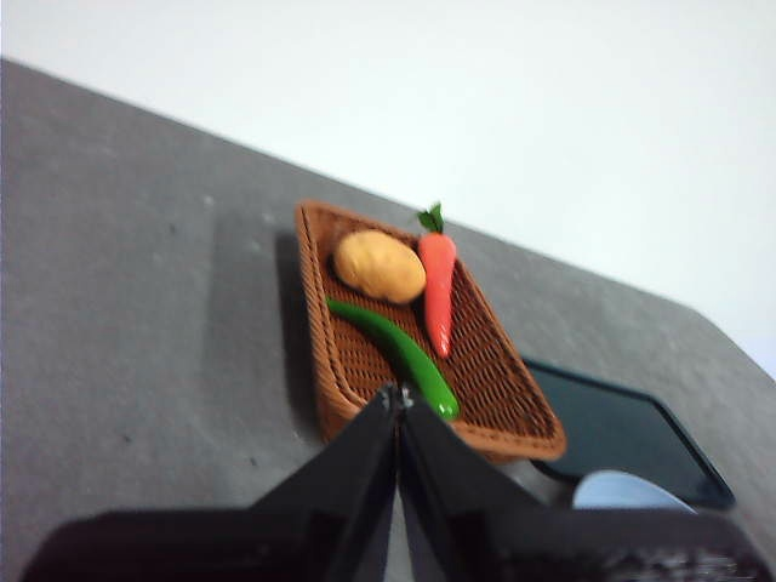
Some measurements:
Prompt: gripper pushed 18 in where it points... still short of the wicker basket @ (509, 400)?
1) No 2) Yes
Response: 1

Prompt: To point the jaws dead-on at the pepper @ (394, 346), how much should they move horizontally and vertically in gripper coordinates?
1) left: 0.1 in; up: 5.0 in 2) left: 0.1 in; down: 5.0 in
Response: 2

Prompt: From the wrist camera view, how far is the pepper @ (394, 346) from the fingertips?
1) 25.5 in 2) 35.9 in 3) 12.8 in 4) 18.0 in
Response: 3

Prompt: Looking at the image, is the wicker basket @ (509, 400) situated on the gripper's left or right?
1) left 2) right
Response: 2

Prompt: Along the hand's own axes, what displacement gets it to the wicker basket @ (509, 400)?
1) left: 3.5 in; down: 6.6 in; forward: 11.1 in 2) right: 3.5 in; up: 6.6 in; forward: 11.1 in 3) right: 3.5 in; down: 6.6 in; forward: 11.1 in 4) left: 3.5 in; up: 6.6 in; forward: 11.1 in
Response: 3

